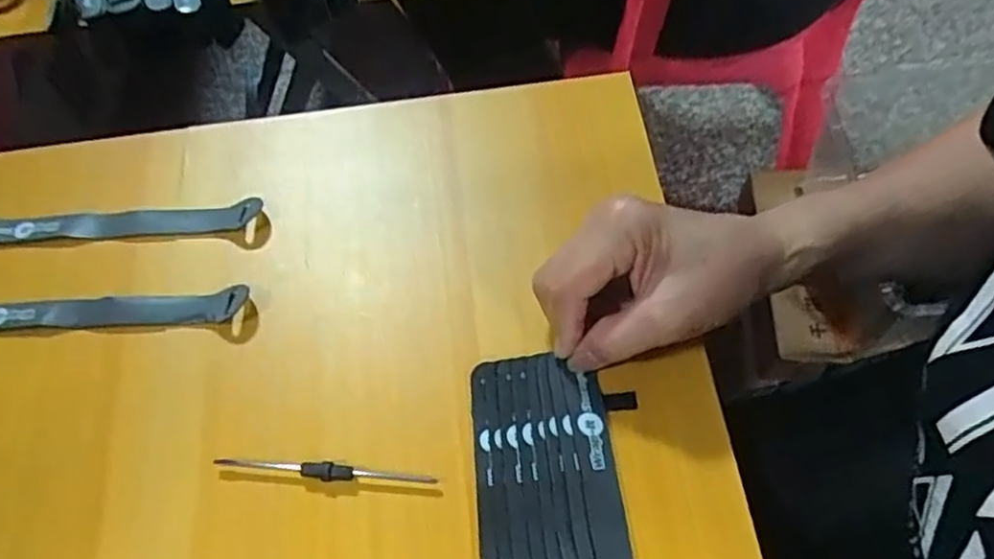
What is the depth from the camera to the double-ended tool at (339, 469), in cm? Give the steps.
Edge pixels: (213, 461), (438, 481)
Physical span across the view ~ 11.4 cm
Span in pixels = sqrt((438 - 213)**2 + (481 - 461)**2) = 226 px
Focal length ~ 690 px
Distance = focal length * physical span / span in pixels = 690 * 11.4 / 226 = 34.8 cm
